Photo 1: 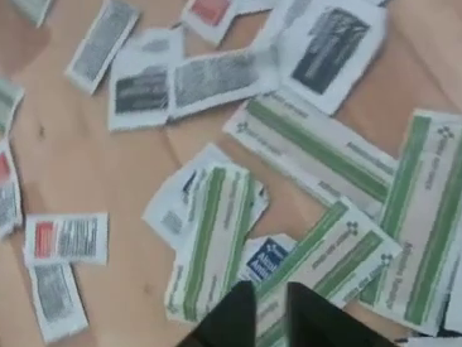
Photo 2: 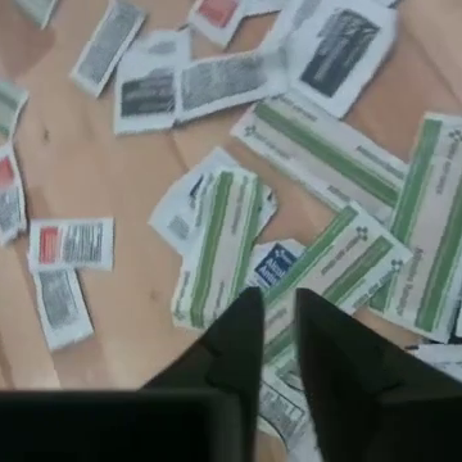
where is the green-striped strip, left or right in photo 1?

Right

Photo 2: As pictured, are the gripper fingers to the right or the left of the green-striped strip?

Left

